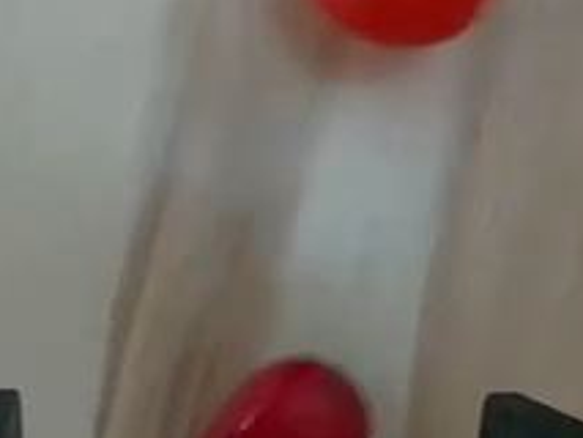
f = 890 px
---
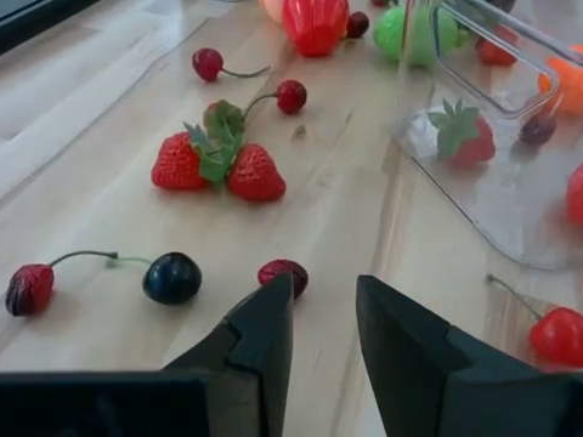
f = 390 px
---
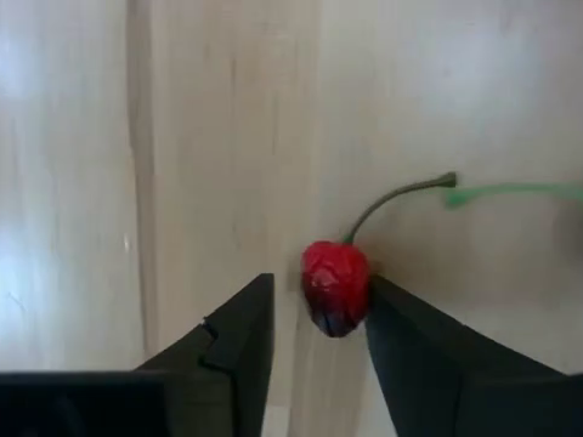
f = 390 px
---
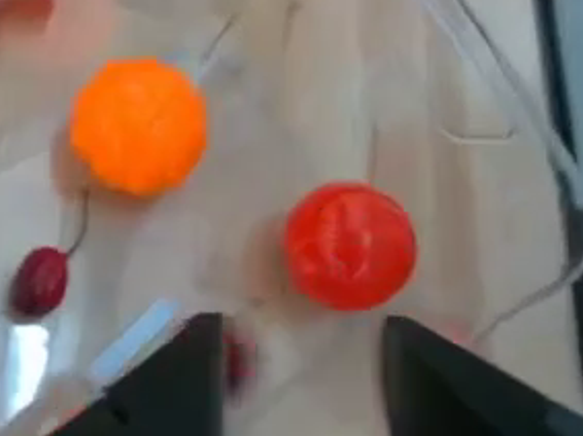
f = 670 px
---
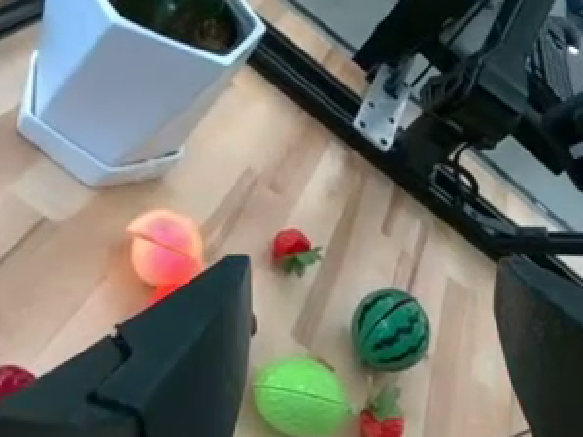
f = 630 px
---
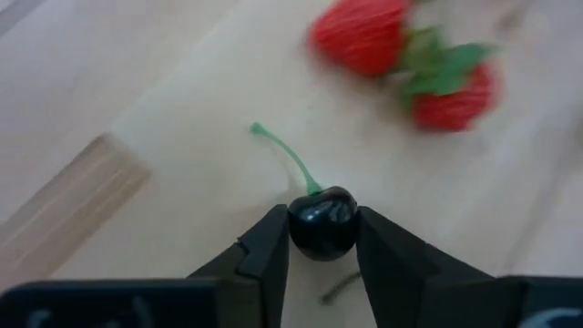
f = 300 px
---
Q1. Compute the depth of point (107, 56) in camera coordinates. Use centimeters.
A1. Roughly 10.5 centimetres.

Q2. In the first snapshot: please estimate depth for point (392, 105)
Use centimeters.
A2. It's roughly 13.3 centimetres from the lens.

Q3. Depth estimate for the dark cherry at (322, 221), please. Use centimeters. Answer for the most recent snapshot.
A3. The dark cherry at (322, 221) sits about 9.6 centimetres away.

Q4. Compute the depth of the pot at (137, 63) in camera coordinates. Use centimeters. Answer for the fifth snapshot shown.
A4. The depth is 38.1 centimetres.

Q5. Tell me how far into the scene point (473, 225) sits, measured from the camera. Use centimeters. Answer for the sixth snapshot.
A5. Approximately 13.4 centimetres.

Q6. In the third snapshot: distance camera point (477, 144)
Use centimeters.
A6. Point (477, 144) sits about 9.7 centimetres away.

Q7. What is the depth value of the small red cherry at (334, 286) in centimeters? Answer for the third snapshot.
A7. It's about 9.8 centimetres away.

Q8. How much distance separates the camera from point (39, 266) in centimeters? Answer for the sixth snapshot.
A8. Its depth is about 9.7 centimetres.

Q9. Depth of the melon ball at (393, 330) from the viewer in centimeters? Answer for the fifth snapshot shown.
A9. Close to 47.9 centimetres.

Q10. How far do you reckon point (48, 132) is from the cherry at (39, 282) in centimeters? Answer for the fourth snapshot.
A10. Roughly 6.6 centimetres.

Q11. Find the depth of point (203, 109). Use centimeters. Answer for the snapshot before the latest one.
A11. Somewhere near 45.3 centimetres.

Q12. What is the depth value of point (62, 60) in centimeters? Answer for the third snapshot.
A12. Estimated at 10.8 centimetres.

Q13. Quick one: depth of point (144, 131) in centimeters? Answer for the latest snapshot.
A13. That's 10.6 centimetres.

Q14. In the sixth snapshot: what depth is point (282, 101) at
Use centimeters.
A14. It's about 11.8 centimetres away.

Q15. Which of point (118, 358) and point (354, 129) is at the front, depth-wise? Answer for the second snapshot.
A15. Going with point (118, 358).

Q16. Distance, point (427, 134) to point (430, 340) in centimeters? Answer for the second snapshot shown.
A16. Looks like 22.2 centimetres.

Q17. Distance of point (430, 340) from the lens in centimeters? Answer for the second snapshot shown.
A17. I'd say 6.8 centimetres.

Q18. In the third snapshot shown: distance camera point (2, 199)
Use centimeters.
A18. The depth is 12.2 centimetres.

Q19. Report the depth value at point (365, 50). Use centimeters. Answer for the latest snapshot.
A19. Roughly 10.4 centimetres.

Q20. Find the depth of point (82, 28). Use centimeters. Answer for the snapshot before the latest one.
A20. Looks like 37.6 centimetres.

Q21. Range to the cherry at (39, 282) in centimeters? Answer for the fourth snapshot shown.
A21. Estimated at 22.3 centimetres.

